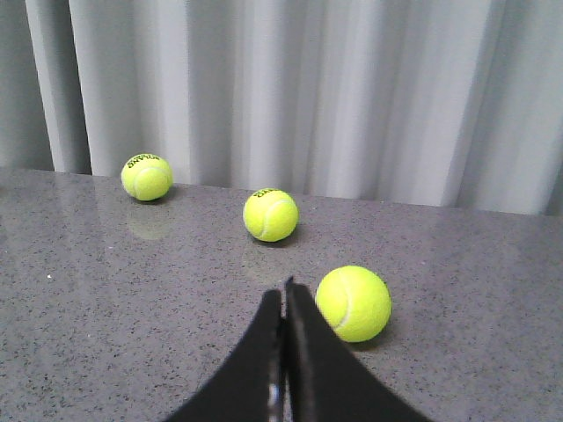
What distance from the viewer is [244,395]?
6.8 cm

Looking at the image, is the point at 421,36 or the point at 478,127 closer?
the point at 421,36

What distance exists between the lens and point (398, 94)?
25.49 inches

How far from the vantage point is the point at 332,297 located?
0.377m

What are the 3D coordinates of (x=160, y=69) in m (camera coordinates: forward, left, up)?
(0.642, 0.174, 0.193)

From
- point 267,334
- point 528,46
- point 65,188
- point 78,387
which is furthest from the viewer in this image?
point 65,188

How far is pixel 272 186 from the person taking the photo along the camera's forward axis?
0.698m

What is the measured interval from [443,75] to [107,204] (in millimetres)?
510

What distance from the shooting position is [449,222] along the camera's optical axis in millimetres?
635

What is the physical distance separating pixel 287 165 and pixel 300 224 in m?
0.129

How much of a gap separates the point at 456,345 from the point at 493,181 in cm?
37.1

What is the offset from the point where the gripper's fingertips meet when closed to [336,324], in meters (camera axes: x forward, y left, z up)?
(0.256, -0.047, -0.074)

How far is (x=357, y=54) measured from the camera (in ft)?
1.981

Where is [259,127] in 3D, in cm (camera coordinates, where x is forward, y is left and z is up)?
(66.0, 3.0, 11.1)

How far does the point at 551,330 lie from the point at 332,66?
423 millimetres

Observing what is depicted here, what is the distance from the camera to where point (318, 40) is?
24.33 inches

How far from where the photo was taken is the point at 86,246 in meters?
0.515

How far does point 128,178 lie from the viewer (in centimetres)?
60.1

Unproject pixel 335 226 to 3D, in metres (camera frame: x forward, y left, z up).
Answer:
(0.601, -0.079, -0.035)

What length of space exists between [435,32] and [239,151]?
1.092 feet

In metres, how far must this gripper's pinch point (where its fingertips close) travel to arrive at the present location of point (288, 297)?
0.014

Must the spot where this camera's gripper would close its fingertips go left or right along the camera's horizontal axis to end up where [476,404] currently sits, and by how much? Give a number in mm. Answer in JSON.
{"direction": "right", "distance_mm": 152}

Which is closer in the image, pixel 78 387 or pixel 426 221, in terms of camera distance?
pixel 78 387

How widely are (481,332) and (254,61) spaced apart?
44.7 centimetres

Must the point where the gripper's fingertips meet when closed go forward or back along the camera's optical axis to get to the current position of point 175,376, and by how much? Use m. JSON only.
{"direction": "forward", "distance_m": 0.234}

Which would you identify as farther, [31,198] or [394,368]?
[31,198]

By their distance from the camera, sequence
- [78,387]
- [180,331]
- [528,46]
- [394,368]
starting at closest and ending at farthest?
[78,387], [394,368], [180,331], [528,46]
